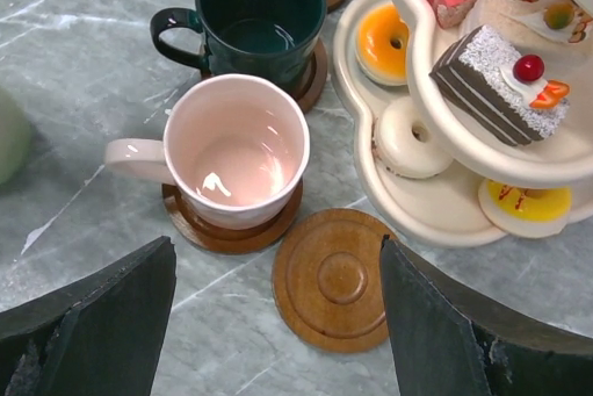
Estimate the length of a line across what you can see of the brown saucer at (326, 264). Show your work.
Real size ≈ 10.7 cm
Edge pixels: (326, 349), (337, 209)
Size in pixels = √((337 - 326)² + (349 - 209)²) = 140 px
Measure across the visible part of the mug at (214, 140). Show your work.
Real size ≈ 8.6 cm
Edge pixels: (184, 197), (250, 76)
Size in pixels = √((250 - 184)² + (197 - 76)²) = 138 px
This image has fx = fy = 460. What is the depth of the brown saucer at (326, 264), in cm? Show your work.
Distance = focal length × real size / size in pixels = 460 × 10.7 / 140 = 35.2 cm
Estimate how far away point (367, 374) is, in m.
0.345
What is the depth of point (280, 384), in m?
0.336
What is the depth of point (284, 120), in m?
0.302
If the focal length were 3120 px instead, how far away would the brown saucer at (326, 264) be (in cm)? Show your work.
Distance = focal length × real size / size in pixels = 3120 × 10.7 / 140 = 238.5 cm
